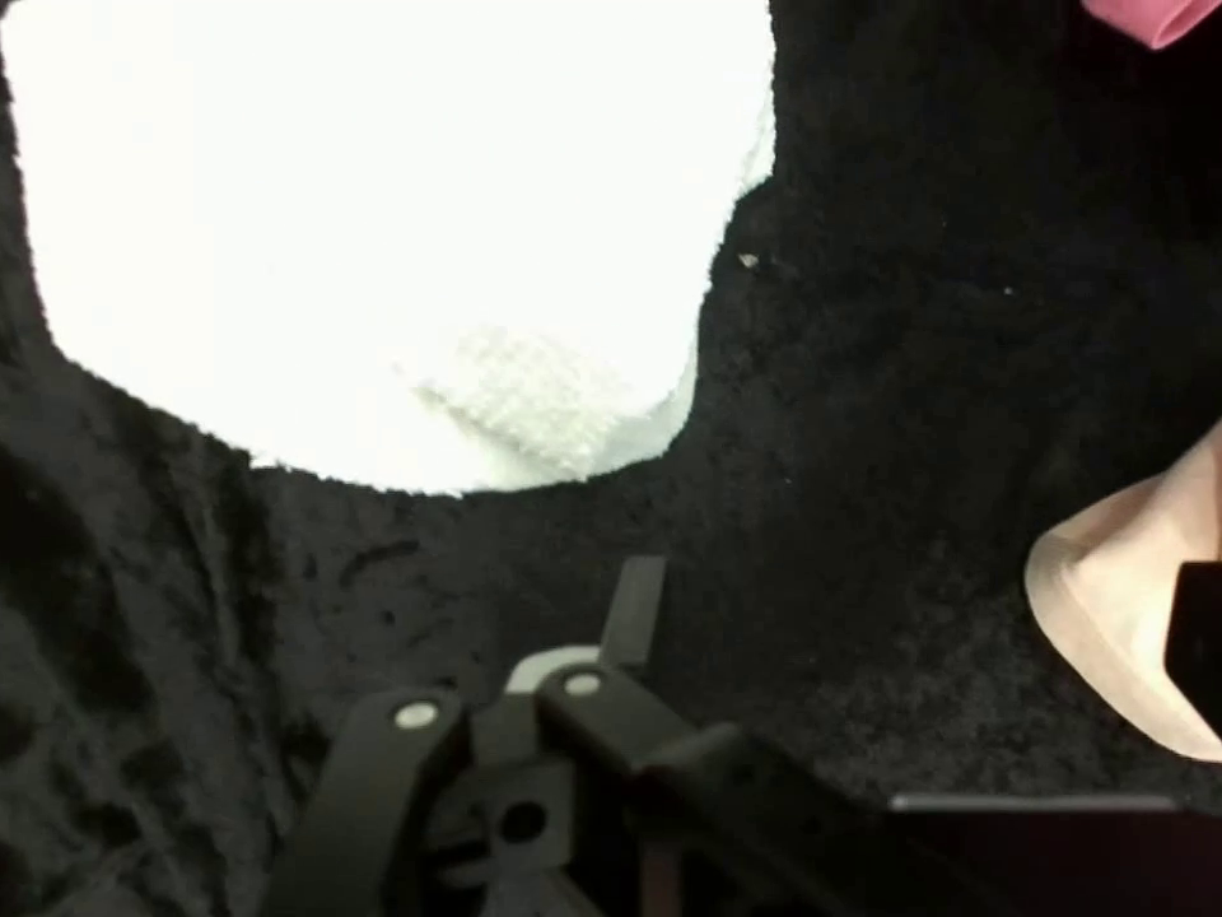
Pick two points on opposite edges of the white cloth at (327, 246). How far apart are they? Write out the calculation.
Physical size ~ 14.9 cm
Edge pixels: (32, 246), (716, 246)
Size in pixels = 716 - 32 = 684 px
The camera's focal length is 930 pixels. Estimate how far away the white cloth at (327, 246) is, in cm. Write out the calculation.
Distance = focal length * physical size / size in pixels = 930 * 14.9 / 684 = 20.3 cm
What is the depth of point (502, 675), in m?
0.267
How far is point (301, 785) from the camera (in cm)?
25.5
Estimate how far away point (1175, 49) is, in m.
0.267
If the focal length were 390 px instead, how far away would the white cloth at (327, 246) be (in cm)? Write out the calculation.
Distance = focal length * physical size / size in pixels = 390 * 14.9 / 684 = 8.5 cm
